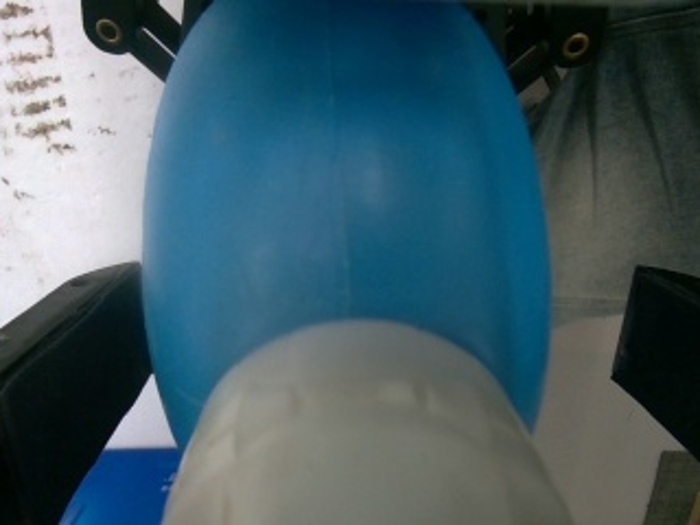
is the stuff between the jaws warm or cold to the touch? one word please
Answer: unknown
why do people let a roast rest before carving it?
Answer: resting helps the meat hold on to its juices, so less runs out when you slice it.
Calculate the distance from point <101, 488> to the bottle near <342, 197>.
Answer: 28.8 cm.
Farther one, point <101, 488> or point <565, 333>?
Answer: Point <565, 333>.
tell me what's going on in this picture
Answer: a rounded blue object with a cloudy whitish end fills the middle of the view, with dark gripper parts on either side. behind it there's a white surface with brownish marks on the left and some greyish denim-like fabric on the right. a bit of something bright blue shows at the bottom left.
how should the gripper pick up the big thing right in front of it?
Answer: close the jaws evenly on both sides and squeeze gently, since it looks like plastic that could dent.
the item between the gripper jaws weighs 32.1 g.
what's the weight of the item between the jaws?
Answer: it weighs 32.1 g.
